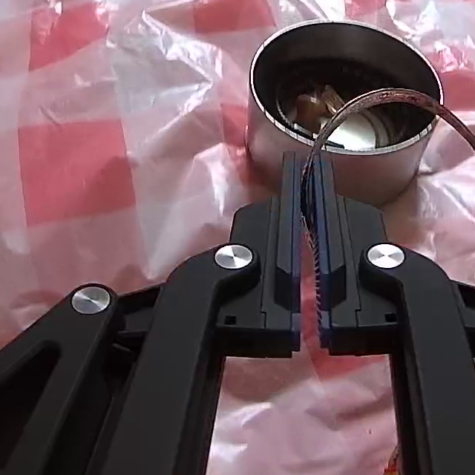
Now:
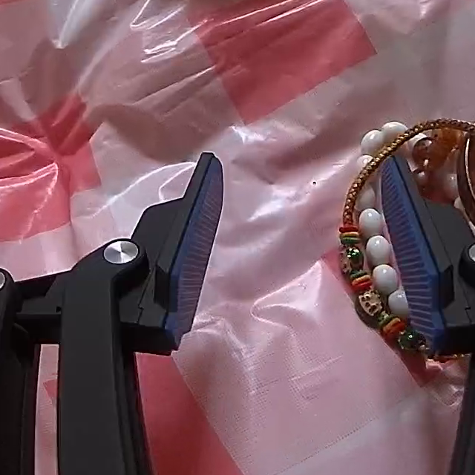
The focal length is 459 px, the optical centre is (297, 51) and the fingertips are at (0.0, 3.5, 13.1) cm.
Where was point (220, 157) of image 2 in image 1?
[294, 406]
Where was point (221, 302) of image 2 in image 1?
out of view
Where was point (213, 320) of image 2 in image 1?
out of view
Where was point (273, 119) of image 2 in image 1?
[345, 379]
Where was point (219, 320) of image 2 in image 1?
out of view
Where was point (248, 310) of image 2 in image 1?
out of view
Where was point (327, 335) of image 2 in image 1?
out of view
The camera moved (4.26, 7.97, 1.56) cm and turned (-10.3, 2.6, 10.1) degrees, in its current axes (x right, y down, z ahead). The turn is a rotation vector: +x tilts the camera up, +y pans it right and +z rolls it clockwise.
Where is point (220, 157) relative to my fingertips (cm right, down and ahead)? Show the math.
Match in image 1: (294, 406)
Lens distortion: too large to triangulate
Depth ≈ 15.5 cm
Right of the camera ≈ -2.7 cm
Down from the camera ≈ 3.7 cm
From the fingertips = (right, down, depth) - fingertips = (-2.7, 3.7, 15.5) - (0.0, 3.5, 13.1) = (-2.7, 0.2, 2.4) cm
Is that point where the fingertips would close? no
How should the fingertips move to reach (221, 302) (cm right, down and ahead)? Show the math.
Match in image 1: out of view, so can't triangulate
Depth ≈ 11.8 cm
Right of the camera ≈ -2.2 cm
Down from the camera ≈ 7.3 cm
From the fingertips = (right, down, depth) - fingertips = (-2.2, 7.3, 11.8) - (0.0, 3.5, 13.1) = (-2.2, 3.8, -1.3) cm
Is that point where the fingertips would close? no
